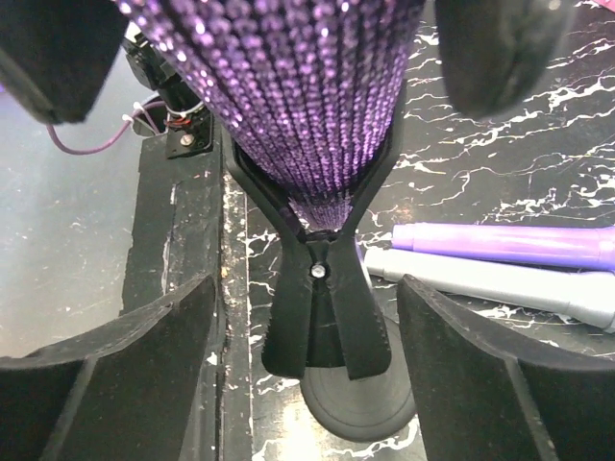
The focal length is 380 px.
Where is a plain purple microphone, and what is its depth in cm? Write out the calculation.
Position in the image: (583, 249)
Opposite edges: (503, 260), (504, 225)
Apparent size = √((504 - 503)² + (260 - 225)²) = 35 px
Actual size ≈ 3.2 cm
Depth = focal length · actual size / apparent size = 380 · 3.2 / 35 = 34.7 cm
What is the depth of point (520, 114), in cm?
43.7
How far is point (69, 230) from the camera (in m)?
0.510
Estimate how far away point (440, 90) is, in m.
0.480
